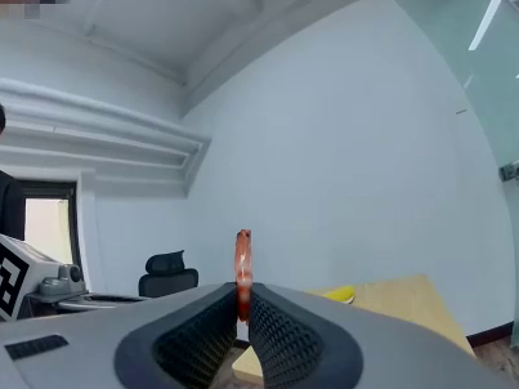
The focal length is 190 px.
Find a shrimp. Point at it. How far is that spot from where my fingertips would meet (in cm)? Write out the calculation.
Where the fingertips would meet: at (237, 285), depth ≈ 10.7 cm
Shrimp: at (242, 263), depth ≈ 11.1 cm
Ahead = object depth − fingertip depth = 11.1 − 10.7 = 0.4 cm
Right of the fingertips ≈ 0.3 cm
Down from the fingertips ≈ -1.2 cm
Straight-line distance = √(ahead² + right² + down²) = √(0.4² + 0.3² + (-1.2)²) = 1.3 cm
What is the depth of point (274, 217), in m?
1.42
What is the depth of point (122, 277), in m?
1.36
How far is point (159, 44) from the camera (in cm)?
185.5
